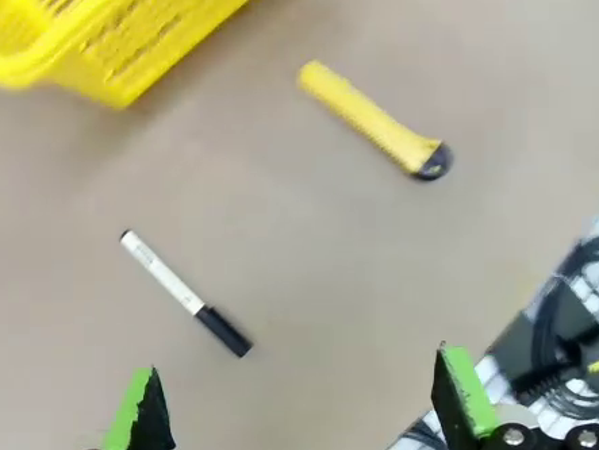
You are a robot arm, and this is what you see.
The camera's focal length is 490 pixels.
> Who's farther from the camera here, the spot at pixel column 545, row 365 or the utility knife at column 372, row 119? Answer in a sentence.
When the spot at pixel column 545, row 365 and the utility knife at column 372, row 119 are compared by camera distance, the farther is the spot at pixel column 545, row 365.
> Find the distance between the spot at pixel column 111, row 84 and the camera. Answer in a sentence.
Seen from the camera, the spot at pixel column 111, row 84 lies at a depth of 12.7 inches.
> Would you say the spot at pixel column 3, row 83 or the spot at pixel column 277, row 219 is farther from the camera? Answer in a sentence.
Of the spot at pixel column 3, row 83 and the spot at pixel column 277, row 219, the camera is farther from the spot at pixel column 277, row 219.
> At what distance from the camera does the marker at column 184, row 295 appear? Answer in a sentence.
The depth of the marker at column 184, row 295 is 14.9 inches.
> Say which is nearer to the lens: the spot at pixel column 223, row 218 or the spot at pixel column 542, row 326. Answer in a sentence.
The nearer to the camera, of the spot at pixel column 223, row 218 and the spot at pixel column 542, row 326, is the spot at pixel column 223, row 218.
